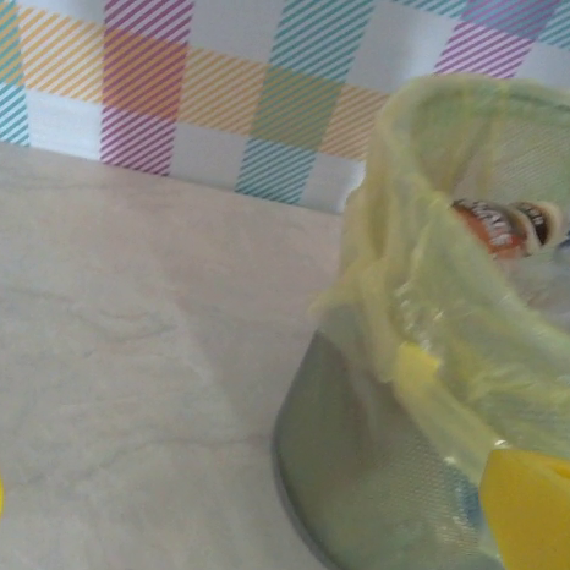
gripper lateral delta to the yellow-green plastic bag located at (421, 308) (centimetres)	right 6
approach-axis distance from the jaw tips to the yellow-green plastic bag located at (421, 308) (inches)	3
